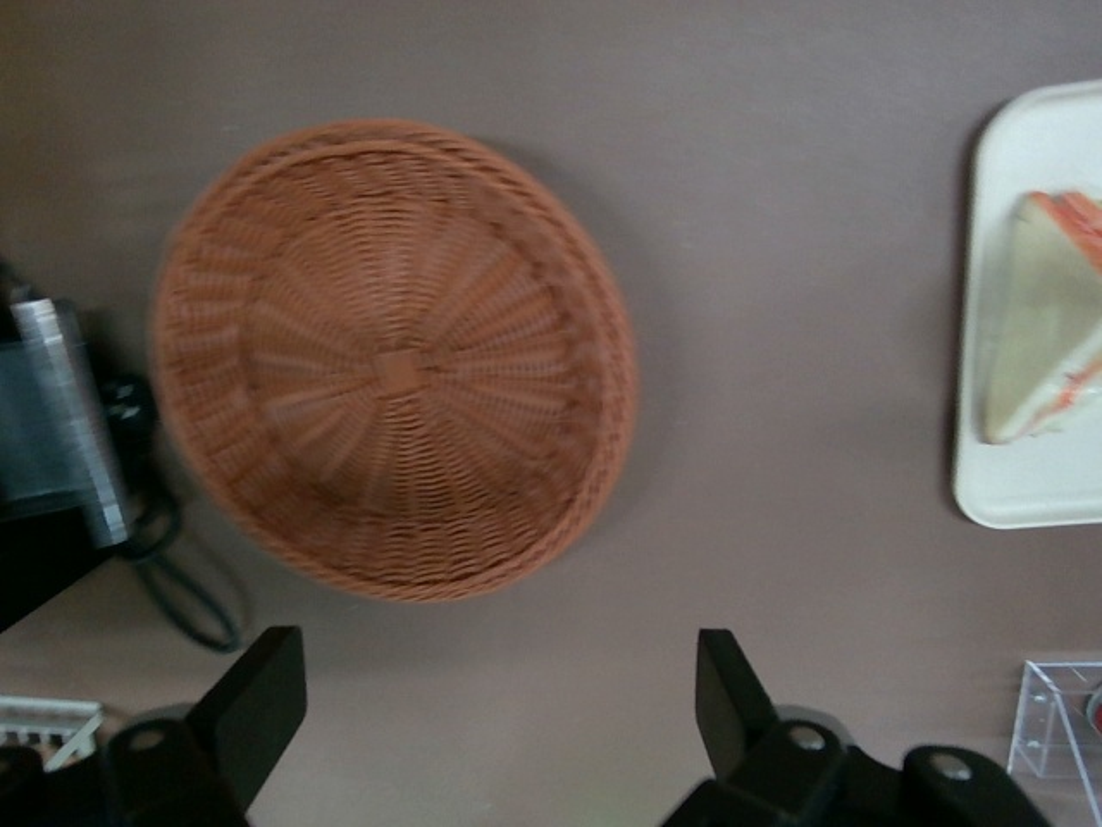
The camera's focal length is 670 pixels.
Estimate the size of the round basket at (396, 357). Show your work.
Actual span ~ 29.2 cm
Edges: (217, 182), (574, 539)
Apparent span = sqrt((574 - 217)**2 + (539 - 182)**2) = 505 px
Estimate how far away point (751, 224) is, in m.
0.40
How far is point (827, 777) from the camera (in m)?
0.10
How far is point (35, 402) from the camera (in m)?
0.41
